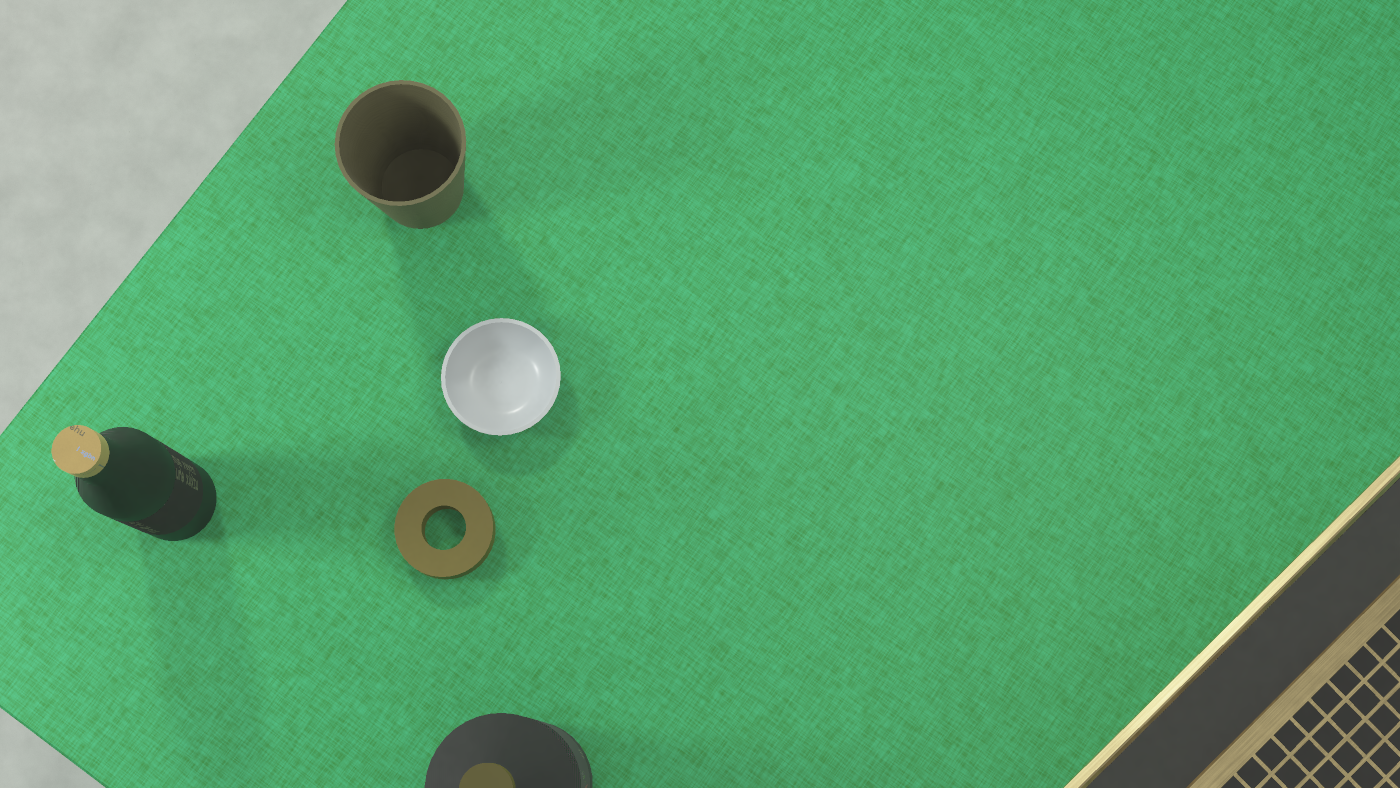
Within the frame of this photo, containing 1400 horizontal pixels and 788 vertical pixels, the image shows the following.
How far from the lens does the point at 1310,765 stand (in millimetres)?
1354

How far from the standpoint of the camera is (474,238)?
143.4 cm

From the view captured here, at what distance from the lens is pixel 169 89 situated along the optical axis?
2351 millimetres

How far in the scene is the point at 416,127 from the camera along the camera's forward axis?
1408mm

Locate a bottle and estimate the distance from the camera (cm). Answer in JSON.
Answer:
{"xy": [137, 480], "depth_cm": 123.4}

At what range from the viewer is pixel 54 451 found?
3.834 ft

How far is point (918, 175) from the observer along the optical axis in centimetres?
144.6

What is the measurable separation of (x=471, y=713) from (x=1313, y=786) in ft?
1.954

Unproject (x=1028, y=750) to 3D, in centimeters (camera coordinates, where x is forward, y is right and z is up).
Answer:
(136.7, 23.3, -25.3)

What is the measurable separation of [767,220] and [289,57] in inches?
43.77

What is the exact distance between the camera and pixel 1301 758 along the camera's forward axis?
135.5cm

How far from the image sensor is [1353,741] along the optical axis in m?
1.358

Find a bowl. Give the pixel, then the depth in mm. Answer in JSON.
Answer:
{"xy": [500, 376], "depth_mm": 1411}

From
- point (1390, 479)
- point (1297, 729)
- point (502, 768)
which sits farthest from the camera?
point (1297, 729)

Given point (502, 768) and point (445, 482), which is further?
point (445, 482)

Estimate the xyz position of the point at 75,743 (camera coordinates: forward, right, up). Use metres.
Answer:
(1.363, -0.442, -0.247)

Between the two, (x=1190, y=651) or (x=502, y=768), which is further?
(x=1190, y=651)

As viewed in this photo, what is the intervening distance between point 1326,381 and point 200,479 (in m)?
0.819

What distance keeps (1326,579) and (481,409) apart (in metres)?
0.597
